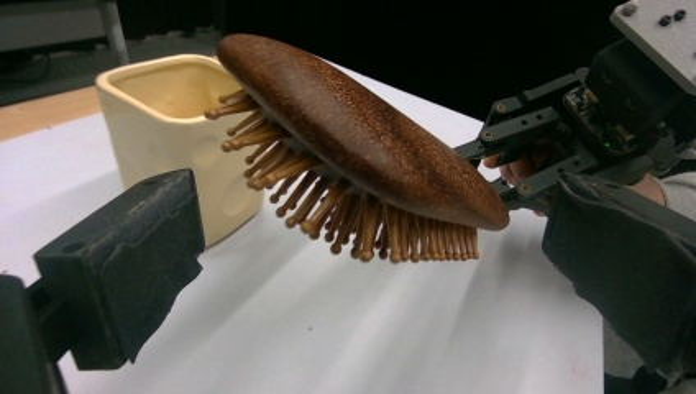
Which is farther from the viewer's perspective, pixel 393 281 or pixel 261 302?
pixel 393 281

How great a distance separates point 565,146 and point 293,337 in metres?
0.20

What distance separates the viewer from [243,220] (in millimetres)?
279

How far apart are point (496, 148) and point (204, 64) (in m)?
0.21

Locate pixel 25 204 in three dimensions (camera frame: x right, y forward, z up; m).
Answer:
(-0.245, 0.268, -0.005)

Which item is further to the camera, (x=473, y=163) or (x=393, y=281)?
(x=393, y=281)

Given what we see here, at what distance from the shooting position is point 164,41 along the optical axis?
6.933 feet

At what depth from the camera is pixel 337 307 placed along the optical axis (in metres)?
0.25

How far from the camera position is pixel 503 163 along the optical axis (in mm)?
254

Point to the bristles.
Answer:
(345, 207)

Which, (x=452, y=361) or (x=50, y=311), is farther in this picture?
(x=452, y=361)

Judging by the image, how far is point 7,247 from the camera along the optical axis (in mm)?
238

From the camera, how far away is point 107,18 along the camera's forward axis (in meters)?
1.43

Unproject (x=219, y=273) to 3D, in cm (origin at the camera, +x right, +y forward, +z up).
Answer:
(-9.1, 25.1, -5.4)

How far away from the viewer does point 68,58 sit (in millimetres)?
1760

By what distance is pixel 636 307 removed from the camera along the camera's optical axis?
2.61 inches

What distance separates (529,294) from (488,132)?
0.510ft

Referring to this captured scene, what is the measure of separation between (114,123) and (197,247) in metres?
0.17
